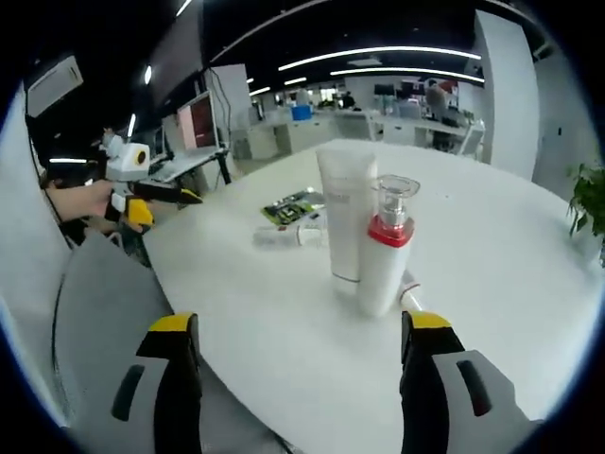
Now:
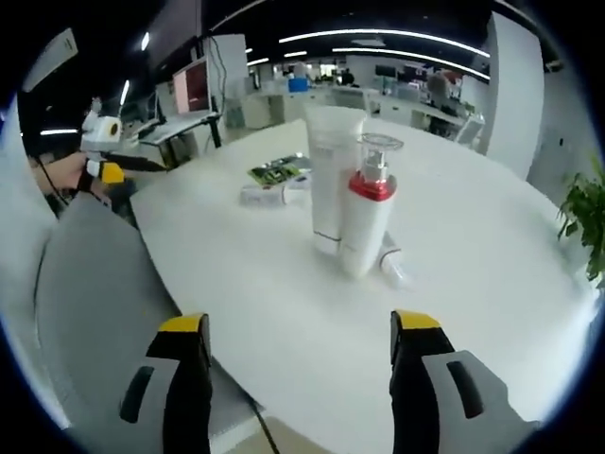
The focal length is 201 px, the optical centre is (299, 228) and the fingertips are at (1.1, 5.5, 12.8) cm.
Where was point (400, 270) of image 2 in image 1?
[420, 303]
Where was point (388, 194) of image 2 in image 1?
[406, 239]
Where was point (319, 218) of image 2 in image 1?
[338, 261]
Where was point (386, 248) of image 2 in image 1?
[405, 285]
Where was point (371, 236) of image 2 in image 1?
[391, 278]
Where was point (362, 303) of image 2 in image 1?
[383, 341]
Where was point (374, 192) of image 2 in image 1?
[393, 238]
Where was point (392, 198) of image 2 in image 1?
[410, 241]
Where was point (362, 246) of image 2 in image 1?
[382, 287]
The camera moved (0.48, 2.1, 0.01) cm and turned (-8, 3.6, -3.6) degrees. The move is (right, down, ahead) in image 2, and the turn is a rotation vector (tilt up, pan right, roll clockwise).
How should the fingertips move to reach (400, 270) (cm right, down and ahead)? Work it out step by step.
In image 1: (420, 303)
Lens distortion: too large to triangulate
Estimated depth ≈ 23.2 cm
Right of the camera ≈ 13.0 cm
Down from the camera ≈ 5.5 cm
Offset = (right, down, depth) - fingertips = (13.0, 5.5, 23.2) - (1.1, 5.5, 12.8) = (11.9, 0.0, 10.4) cm
Is that point where the fingertips would close? no
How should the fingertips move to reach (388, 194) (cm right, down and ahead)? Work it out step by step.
In image 1: (406, 239)
Lens distortion: too large to triangulate
Estimated depth ≈ 15.8 cm
Right of the camera ≈ 7.6 cm
Down from the camera ≈ -2.9 cm
Offset = (right, down, depth) - fingertips = (7.6, -2.9, 15.8) - (1.1, 5.5, 12.8) = (6.5, -8.4, 3.0) cm
Is that point where the fingertips would close? no
